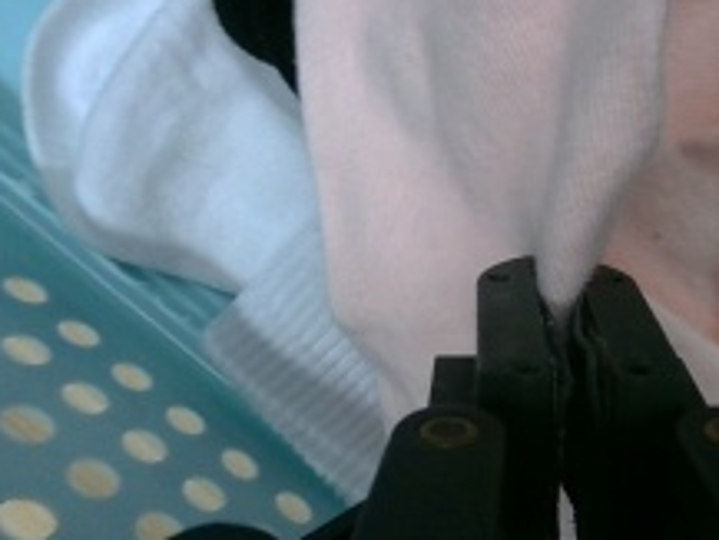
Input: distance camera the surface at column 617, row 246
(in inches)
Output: 4
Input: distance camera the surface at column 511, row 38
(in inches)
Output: 3
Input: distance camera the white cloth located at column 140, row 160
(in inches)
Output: 7
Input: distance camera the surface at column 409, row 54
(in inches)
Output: 4
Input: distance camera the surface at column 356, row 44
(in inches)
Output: 4
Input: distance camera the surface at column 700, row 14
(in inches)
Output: 4
